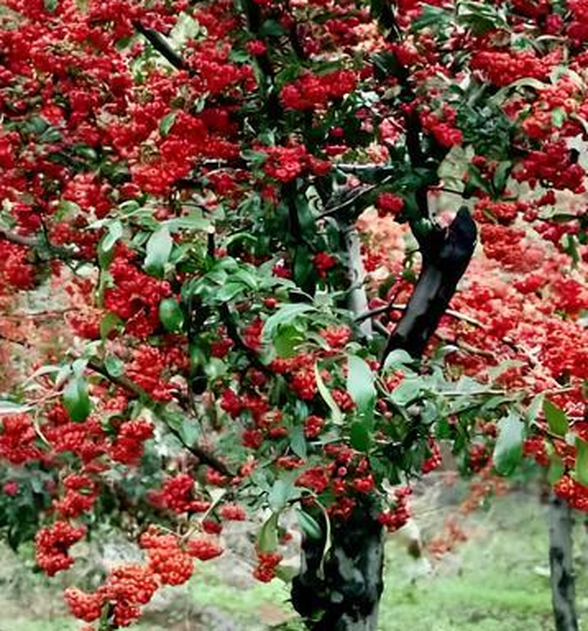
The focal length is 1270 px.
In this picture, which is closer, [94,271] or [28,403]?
[28,403]

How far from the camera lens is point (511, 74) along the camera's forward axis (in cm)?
349

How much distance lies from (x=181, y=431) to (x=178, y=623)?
28.3 feet

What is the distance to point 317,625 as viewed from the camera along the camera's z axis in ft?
13.5

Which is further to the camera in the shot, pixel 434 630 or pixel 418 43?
pixel 434 630

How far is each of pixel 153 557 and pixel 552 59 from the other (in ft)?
5.75

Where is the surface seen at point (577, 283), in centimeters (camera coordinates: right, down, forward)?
(93, -11, 415)

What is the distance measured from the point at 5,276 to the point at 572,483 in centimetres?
210

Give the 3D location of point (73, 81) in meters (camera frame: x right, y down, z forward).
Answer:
(-0.66, -0.70, 3.87)

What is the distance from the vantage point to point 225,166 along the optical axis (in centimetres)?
401

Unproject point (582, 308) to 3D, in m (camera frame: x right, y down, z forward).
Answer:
(0.94, -0.02, 4.12)

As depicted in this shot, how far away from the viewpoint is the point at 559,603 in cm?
853

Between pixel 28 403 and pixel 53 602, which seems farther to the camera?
pixel 53 602

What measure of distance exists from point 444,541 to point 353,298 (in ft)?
26.8

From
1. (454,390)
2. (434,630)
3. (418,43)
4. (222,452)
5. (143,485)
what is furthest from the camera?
(434,630)

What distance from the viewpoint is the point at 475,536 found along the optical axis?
1507 centimetres

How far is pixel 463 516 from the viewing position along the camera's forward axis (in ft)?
48.0

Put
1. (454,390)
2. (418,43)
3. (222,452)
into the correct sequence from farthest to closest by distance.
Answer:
(222,452), (418,43), (454,390)

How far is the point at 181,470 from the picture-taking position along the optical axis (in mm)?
4947

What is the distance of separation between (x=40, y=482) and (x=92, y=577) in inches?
106

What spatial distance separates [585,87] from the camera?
11.3 ft

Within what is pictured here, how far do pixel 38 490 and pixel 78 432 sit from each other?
3903 mm

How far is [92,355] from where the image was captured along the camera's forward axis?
348 cm
